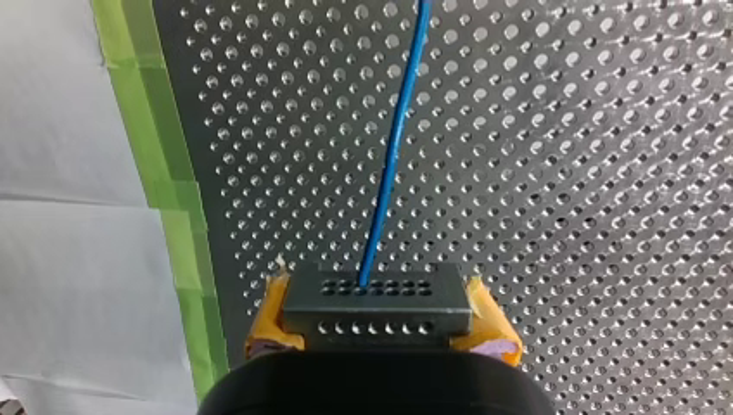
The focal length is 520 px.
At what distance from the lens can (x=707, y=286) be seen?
40.0cm

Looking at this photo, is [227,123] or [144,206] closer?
[227,123]

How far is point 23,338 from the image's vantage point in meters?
0.585

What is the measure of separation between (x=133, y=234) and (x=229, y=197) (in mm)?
107

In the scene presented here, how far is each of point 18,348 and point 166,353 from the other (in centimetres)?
20.7

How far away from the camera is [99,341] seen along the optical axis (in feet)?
1.824

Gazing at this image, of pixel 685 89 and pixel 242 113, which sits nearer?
pixel 685 89

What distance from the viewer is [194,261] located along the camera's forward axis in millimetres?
474

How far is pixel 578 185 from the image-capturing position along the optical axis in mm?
388

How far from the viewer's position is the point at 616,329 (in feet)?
1.410

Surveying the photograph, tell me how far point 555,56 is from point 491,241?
0.474ft

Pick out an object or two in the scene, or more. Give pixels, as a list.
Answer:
- blue cable [395,156]
- grey connector [379,298]

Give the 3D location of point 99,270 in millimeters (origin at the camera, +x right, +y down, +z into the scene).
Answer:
(-260, 47, 506)

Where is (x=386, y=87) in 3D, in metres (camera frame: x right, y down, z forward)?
(0.013, -0.098, 0.377)

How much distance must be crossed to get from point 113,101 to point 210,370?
275 millimetres

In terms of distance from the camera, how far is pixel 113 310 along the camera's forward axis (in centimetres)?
52.7

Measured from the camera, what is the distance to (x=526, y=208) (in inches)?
15.66

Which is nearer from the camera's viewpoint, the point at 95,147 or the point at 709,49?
the point at 709,49
